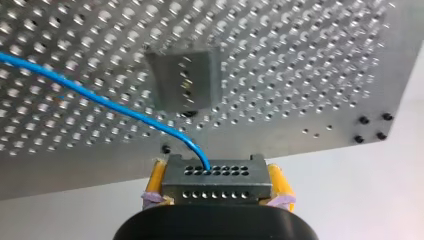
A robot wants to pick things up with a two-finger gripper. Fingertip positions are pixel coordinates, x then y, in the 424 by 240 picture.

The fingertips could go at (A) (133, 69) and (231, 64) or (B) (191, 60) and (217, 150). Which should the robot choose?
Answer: A

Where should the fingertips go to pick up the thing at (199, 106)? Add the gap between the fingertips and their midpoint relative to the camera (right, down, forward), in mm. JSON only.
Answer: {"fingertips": [[134, 66], [230, 56]], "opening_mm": 65, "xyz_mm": [-20, -44, 200]}

